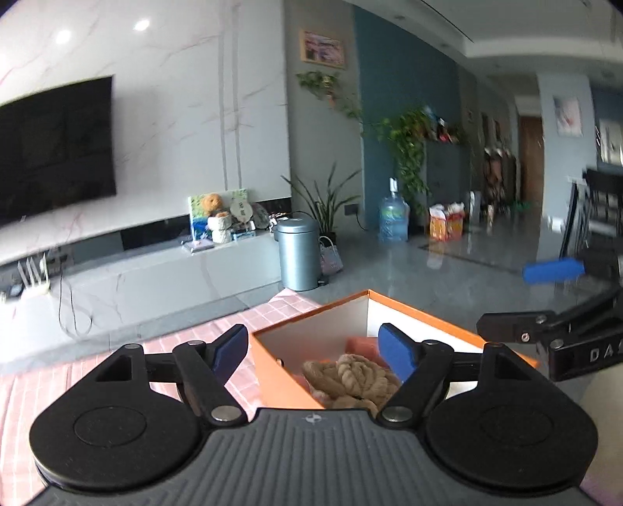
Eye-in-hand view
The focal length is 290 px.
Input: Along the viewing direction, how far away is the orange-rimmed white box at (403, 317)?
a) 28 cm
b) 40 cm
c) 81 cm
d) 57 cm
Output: b
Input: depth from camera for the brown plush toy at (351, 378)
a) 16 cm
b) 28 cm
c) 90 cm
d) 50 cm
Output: b
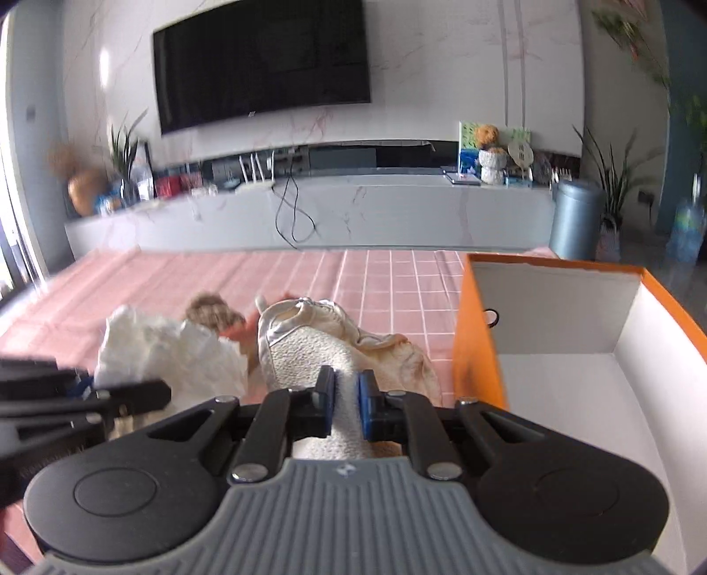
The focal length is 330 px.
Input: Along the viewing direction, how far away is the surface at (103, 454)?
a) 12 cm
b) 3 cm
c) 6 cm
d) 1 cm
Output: c
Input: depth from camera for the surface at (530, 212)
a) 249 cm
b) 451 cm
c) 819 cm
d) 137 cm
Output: d
